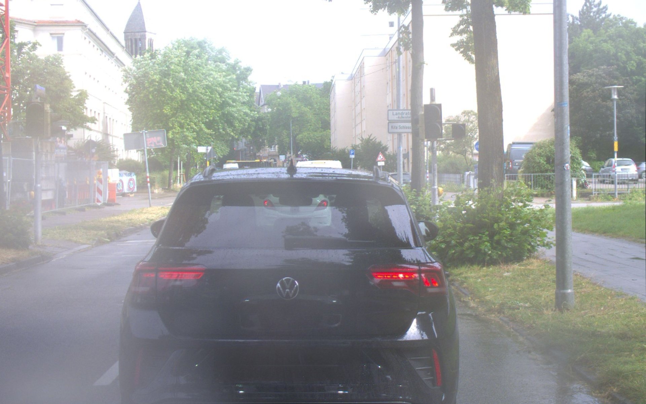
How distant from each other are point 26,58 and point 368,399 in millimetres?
54786

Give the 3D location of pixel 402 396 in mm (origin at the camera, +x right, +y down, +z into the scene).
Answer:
(385, 925, 5412)

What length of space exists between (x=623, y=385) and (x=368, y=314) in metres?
3.10

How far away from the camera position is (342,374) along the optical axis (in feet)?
17.6

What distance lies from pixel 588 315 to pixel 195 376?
731 centimetres

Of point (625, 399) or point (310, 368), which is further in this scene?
point (625, 399)

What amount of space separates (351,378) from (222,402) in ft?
1.99

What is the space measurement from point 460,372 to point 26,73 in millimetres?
54321

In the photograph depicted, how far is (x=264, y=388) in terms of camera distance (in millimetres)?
5373

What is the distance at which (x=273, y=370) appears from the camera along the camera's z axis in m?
5.36

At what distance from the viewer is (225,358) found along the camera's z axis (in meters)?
5.50

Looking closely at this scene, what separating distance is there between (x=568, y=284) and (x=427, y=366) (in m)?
9.30

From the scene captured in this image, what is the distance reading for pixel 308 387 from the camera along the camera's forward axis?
536cm

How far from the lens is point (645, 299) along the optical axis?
12613 mm

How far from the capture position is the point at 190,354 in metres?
5.40

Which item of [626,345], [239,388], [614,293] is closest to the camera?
[239,388]

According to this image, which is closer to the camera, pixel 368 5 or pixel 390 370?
pixel 390 370

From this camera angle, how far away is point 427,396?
5.48m

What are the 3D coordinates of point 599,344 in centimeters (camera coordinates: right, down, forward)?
(239, 124, 987)

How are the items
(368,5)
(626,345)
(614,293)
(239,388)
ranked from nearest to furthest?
(239,388)
(626,345)
(614,293)
(368,5)

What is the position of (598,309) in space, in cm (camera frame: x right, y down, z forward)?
(293, 117, 1215)

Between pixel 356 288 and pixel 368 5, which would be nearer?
pixel 356 288

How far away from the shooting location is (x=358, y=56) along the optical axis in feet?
114
